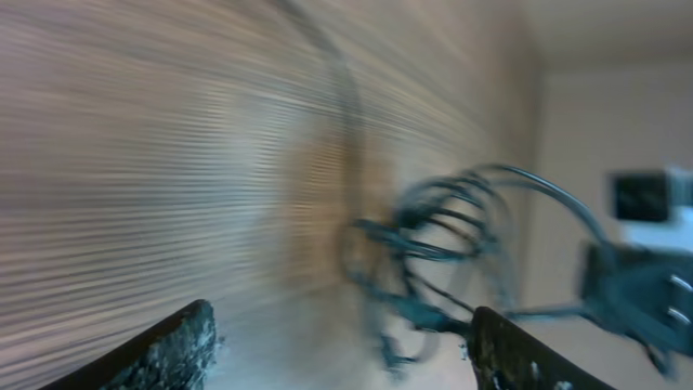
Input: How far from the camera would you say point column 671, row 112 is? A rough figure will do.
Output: 77 cm
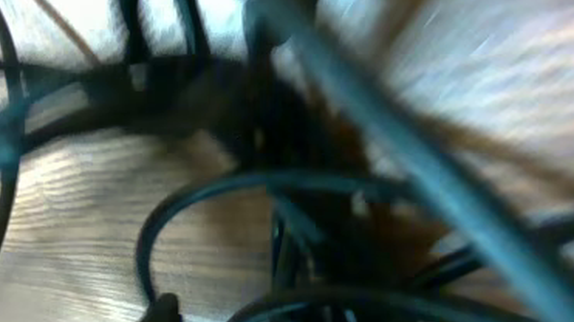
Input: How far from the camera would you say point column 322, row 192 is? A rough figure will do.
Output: 9 cm
